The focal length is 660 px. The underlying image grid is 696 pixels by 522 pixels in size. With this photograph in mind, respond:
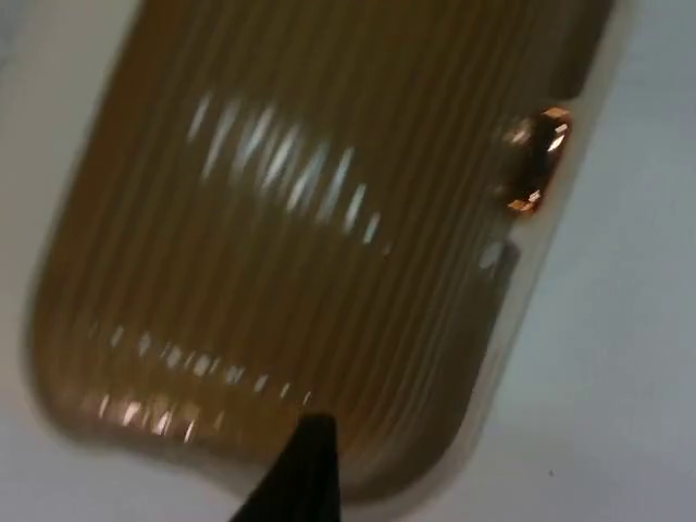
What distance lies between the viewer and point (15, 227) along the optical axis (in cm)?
55.2

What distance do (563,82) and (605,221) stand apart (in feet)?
0.415

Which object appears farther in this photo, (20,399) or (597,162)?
(20,399)

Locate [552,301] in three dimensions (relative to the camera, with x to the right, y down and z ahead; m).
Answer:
(0.120, 0.017, 0.399)

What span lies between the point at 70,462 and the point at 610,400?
1.295 feet

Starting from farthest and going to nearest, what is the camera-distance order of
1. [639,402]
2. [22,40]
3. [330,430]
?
[22,40]
[639,402]
[330,430]

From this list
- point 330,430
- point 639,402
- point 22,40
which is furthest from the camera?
point 22,40

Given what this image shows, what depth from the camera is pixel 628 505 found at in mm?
365

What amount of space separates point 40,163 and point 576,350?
1.412ft

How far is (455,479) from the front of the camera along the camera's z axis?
0.400m

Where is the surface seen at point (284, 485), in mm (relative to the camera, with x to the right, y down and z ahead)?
(-12, 37, 117)

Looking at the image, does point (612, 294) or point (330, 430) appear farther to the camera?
point (612, 294)

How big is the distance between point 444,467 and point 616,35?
285 millimetres

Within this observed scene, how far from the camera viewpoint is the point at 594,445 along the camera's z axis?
1.238ft

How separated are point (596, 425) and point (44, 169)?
455mm

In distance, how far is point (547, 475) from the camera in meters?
0.384

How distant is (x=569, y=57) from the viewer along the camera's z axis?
29.8 centimetres

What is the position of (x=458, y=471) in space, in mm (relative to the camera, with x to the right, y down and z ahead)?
(63, 118, 400)

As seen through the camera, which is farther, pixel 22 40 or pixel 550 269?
pixel 22 40

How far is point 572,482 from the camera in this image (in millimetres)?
379

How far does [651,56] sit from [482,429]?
24.7 centimetres

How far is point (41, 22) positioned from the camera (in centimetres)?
48.2

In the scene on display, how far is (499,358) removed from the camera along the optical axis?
0.405 metres
